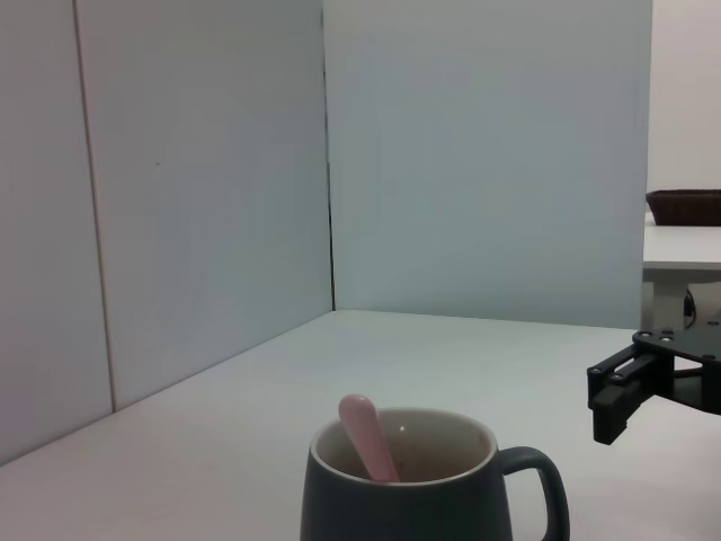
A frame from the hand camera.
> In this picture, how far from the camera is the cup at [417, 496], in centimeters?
The camera sees the cup at [417, 496] at a depth of 24.5cm.
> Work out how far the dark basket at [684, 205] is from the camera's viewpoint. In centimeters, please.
The range from the camera to the dark basket at [684, 205] is 211.3cm.
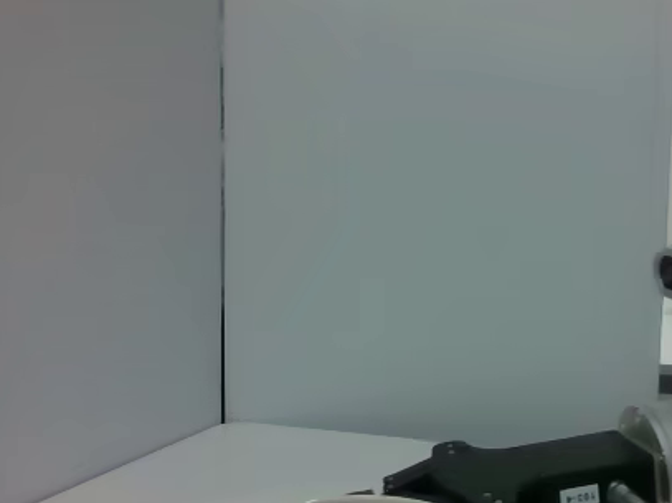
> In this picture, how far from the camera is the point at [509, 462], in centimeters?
The camera sees the point at [509, 462] at a depth of 45.7cm.
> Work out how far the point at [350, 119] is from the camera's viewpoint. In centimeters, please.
The range from the camera to the point at [350, 119] is 85.7cm.
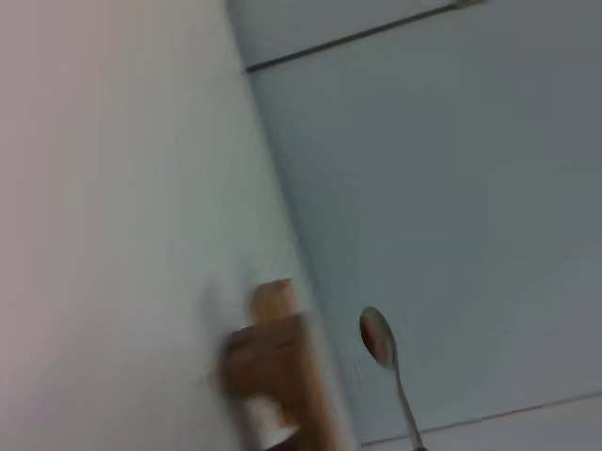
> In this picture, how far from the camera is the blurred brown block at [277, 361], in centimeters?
The camera sees the blurred brown block at [277, 361] at a depth of 18.2cm.
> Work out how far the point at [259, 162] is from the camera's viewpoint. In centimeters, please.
The range from the camera to the point at [259, 162] is 40.0cm.
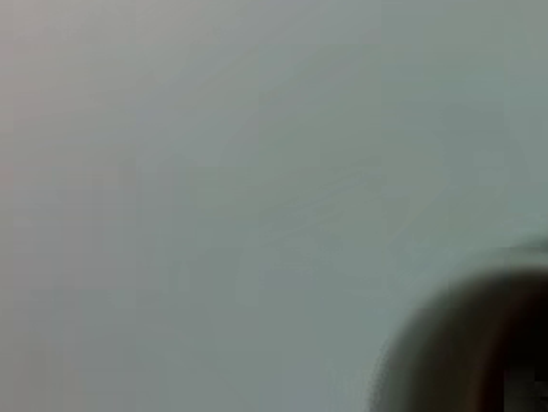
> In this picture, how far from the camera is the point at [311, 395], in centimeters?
The camera sees the point at [311, 395] at a depth of 36.0cm.
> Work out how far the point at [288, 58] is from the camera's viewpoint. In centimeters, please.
The range from the camera to the point at [288, 58] is 37.1cm.
